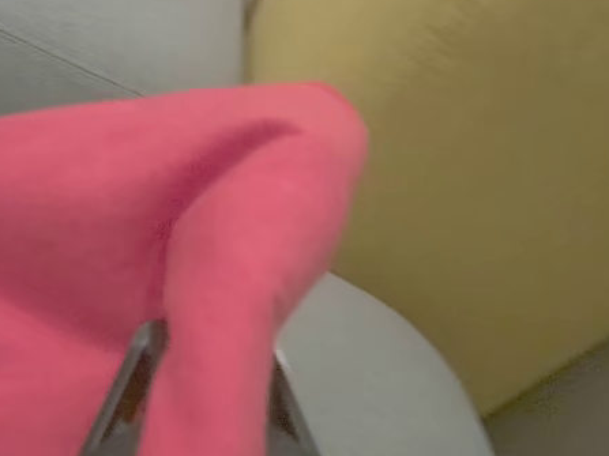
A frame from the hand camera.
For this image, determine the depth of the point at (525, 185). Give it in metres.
Around 0.457 metres.

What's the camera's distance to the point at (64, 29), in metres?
The depth is 0.463 metres.

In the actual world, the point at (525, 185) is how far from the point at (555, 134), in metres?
Close to 0.038 metres.

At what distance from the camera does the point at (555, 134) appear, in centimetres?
About 43.5 centimetres from the camera.

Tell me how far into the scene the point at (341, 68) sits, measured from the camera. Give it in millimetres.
Looks like 475 millimetres.

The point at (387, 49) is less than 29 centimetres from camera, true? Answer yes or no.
No.

